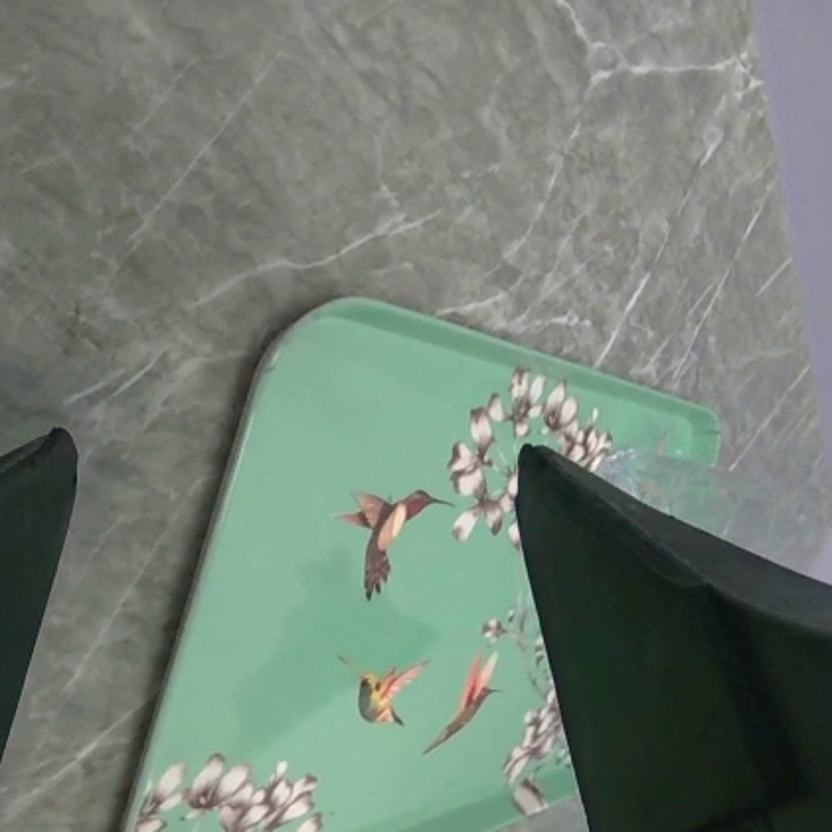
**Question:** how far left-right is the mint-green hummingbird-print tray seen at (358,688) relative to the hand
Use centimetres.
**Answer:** 2.3 centimeters to the right.

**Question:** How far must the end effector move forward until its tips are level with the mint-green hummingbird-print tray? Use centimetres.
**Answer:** 4.3 centimeters.

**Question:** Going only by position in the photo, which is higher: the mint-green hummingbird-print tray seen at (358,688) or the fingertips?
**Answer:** The fingertips.

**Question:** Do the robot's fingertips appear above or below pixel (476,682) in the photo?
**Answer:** Above.

